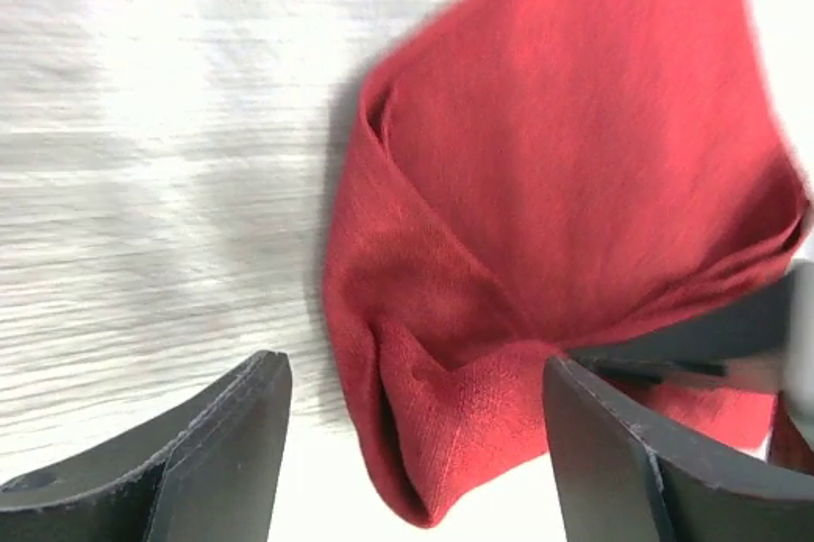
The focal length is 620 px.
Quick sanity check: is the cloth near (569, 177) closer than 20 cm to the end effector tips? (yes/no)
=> Yes
